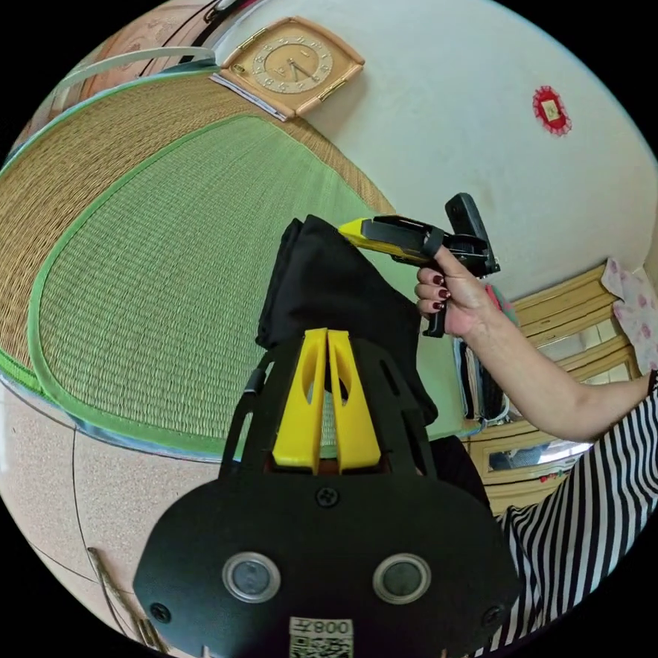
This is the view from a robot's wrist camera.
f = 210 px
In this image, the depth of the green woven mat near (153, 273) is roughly 7.1 in.
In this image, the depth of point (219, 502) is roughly 1.6 in.
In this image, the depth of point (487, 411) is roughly 31.4 in.
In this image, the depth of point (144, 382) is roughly 5.8 in.
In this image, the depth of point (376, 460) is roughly 2.4 in.
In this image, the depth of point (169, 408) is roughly 6.2 in.
